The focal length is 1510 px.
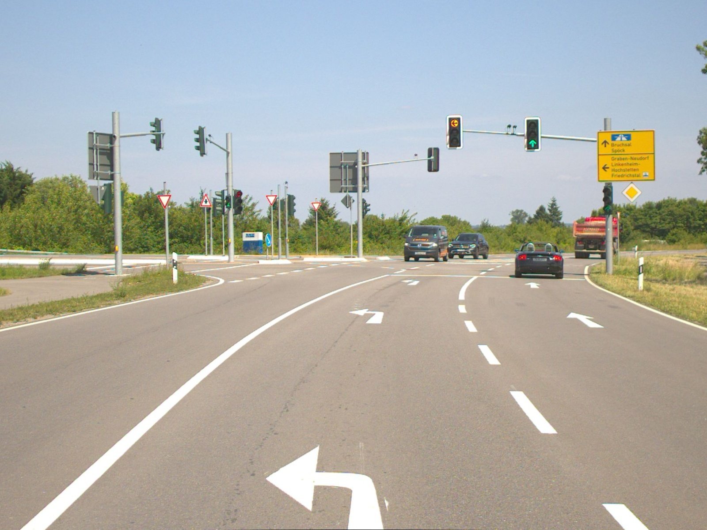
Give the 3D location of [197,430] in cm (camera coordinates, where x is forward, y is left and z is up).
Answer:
(1164, 120, -127)

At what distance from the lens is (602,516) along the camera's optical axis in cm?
836

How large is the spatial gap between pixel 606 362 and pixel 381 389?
4.49 metres

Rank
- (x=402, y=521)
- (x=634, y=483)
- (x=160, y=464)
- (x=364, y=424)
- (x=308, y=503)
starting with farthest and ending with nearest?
1. (x=364, y=424)
2. (x=160, y=464)
3. (x=634, y=483)
4. (x=308, y=503)
5. (x=402, y=521)

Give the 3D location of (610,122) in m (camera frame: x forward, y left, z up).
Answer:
(59.56, -10.11, 5.59)

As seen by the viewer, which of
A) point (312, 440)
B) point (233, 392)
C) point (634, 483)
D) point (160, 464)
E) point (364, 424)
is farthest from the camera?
point (233, 392)

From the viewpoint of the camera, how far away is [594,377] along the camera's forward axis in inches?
641

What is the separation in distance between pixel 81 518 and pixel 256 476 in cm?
170

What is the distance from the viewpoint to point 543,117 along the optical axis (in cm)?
5995

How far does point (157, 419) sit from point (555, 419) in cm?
328

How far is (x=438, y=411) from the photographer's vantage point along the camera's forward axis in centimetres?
1293

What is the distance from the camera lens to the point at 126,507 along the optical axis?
27.5 ft

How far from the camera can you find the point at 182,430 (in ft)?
38.1

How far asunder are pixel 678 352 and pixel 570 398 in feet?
20.6

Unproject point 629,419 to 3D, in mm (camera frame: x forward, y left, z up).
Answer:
(12639, -2296, -1282)

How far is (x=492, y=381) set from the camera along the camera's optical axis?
15.6 metres

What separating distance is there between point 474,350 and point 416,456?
9.37 m

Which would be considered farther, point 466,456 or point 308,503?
point 466,456

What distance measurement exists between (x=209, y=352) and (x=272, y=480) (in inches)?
381

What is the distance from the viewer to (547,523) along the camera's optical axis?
26.8ft

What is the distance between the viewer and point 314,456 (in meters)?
10.3

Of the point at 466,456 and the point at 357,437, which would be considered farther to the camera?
the point at 357,437

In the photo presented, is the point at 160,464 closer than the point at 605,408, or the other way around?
the point at 160,464
